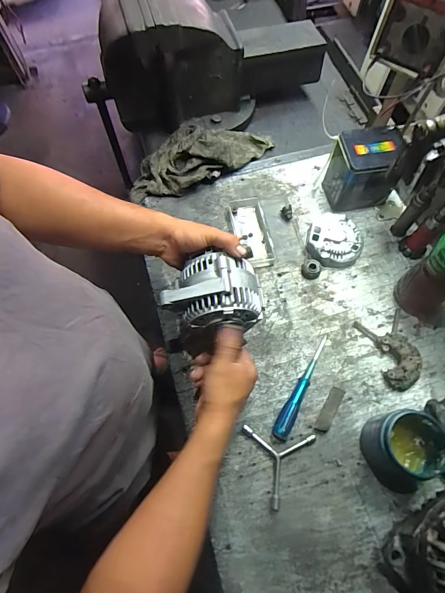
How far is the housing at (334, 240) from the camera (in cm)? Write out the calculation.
Edge pixels: (305, 241), (363, 241)
Real span across the view ≈ 12.0 cm
Apparent span = 363 − 305 = 58 px
Focal length ≈ 340 px
Distance = focal length × real span ÷ apparent span = 340 × 12.0 ÷ 58 = 70.3 cm
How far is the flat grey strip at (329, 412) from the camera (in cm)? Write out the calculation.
Edge pixels: (339, 388), (319, 433)
Real span across the view ≈ 8.4 cm
Apparent span = √((339 − 319)² + (433 − 388)²) = 49 px
Distance = focal length × real span ÷ apparent span = 340 × 8.4 ÷ 49 = 58.3 cm
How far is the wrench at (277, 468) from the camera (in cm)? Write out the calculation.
Edge pixels: (243, 425), (277, 511)
Real span across the view ≈ 14.8 cm
Apparent span = √((277 − 243)² + (511 − 425)²) = 92 px
Distance = focal length × real span ÷ apparent span = 340 × 14.8 ÷ 92 = 54.7 cm
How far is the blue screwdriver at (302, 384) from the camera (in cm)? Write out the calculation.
Edge pixels: (325, 336), (277, 440)
Real span across the view ≈ 19.8 cm
Apparent span = √((325 − 277)² + (440 − 336)²) = 115 px
Distance = focal length × real span ÷ apparent span = 340 × 19.8 ÷ 115 = 58.5 cm
